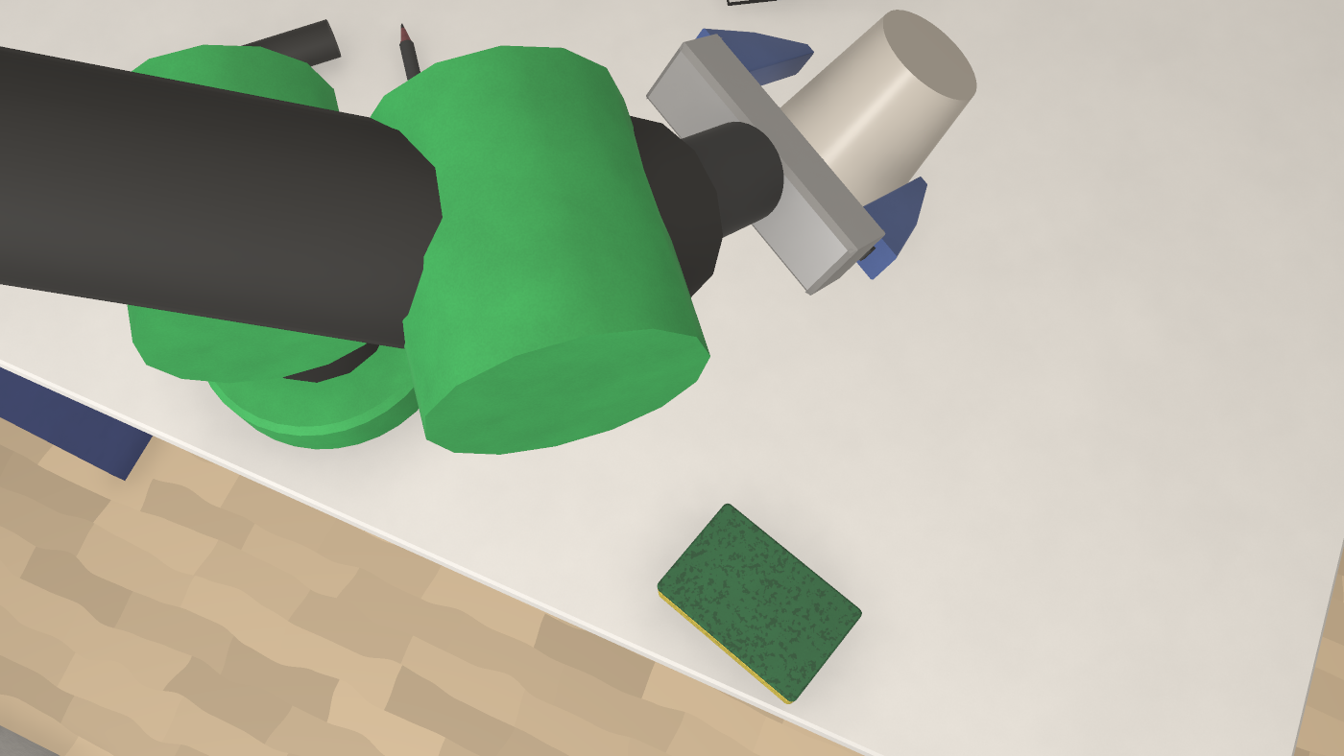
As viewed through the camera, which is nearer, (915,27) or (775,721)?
(915,27)

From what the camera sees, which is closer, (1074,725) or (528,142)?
(528,142)

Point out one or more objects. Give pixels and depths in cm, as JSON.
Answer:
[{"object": "cup", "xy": [884, 104], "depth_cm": 57.6}]

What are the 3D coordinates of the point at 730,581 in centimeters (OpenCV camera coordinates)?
(3.0, 10.7, 58.0)

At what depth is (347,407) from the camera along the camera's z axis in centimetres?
60.8

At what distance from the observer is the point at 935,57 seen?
58.8 cm

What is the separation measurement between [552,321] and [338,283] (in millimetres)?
81

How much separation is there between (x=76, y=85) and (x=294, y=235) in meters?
0.089

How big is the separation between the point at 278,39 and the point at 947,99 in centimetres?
41.9

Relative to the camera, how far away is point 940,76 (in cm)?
57.9

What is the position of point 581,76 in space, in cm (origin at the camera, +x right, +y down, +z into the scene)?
(-3.4, -11.2, 41.1)

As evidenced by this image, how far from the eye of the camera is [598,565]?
612 mm

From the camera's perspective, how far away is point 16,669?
146.8 cm

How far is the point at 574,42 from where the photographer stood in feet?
2.390

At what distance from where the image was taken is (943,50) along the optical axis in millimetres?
597

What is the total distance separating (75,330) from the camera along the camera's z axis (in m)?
0.664

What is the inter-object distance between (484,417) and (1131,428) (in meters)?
0.405

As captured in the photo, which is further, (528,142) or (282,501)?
(282,501)
